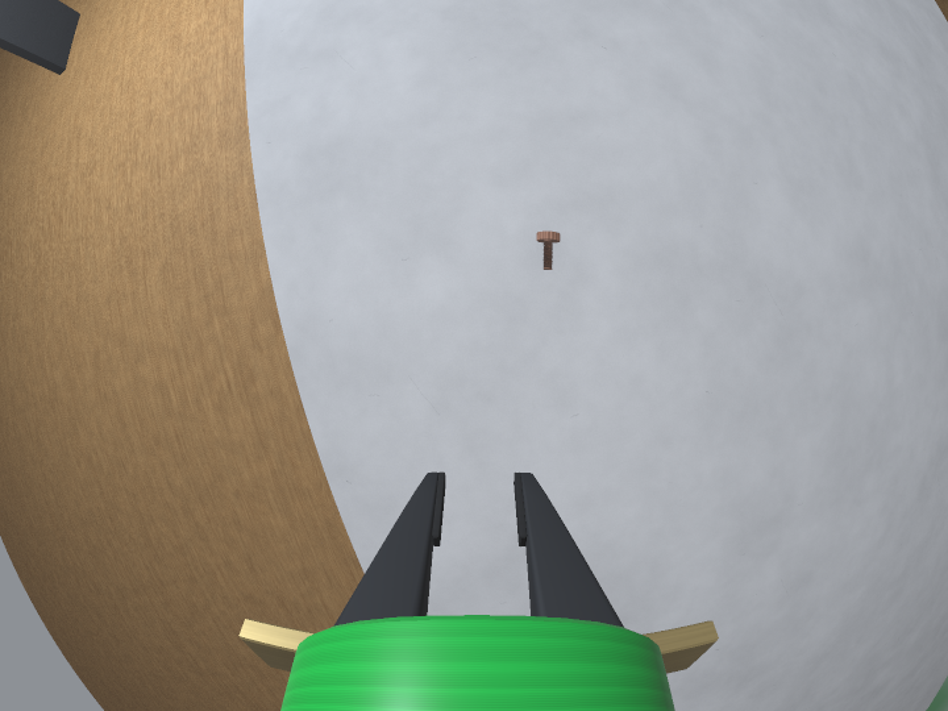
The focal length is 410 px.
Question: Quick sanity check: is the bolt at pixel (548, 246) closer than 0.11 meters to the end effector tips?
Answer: no

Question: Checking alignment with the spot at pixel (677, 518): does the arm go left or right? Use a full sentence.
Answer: In the photo, the spot at pixel (677, 518) is found to the right of the gripper.

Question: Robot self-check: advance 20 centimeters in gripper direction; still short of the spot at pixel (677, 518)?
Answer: no

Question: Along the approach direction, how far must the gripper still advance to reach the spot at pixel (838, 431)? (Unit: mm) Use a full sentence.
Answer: The approach depth from the fingertips to the spot at pixel (838, 431) is about 90 millimeters.

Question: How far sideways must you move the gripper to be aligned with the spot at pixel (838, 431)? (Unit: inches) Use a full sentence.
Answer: The left/right gap between the gripper fingers and the spot at pixel (838, 431) measures 11.7 inches to the right.

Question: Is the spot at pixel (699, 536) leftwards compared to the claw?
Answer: no

